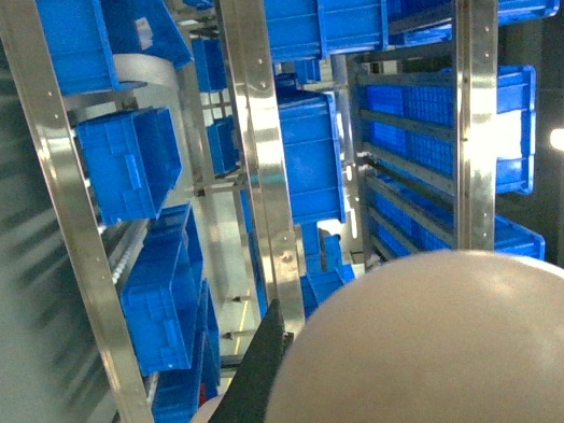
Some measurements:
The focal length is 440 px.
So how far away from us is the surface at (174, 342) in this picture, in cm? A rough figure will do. 126 centimeters.
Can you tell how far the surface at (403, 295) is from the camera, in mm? 76 millimeters.
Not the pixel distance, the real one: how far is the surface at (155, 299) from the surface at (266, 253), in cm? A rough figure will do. 37 centimeters.
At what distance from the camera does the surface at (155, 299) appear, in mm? 1240 millimeters.
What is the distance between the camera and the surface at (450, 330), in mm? 69 millimeters.
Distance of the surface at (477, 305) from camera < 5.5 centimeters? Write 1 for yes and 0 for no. 0
